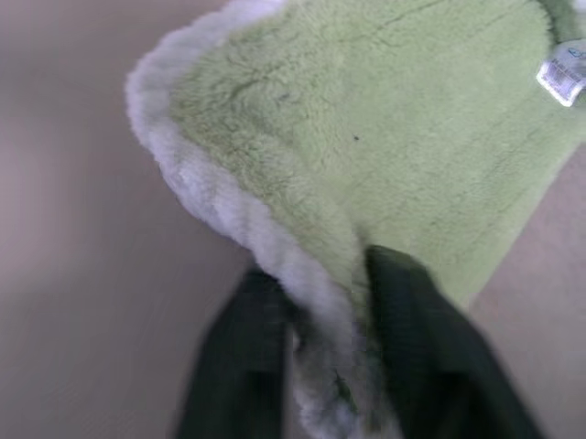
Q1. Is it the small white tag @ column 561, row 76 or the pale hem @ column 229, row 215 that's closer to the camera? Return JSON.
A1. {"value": "pale hem"}

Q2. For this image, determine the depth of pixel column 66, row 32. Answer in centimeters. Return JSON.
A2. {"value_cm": 8.5}

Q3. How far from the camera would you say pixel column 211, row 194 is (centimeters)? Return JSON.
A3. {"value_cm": 7.6}

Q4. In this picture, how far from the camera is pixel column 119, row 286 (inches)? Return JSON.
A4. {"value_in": 3.2}

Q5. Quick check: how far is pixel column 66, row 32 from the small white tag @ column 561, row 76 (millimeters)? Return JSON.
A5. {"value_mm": 168}

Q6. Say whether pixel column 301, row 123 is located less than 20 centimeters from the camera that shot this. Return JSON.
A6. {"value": true}

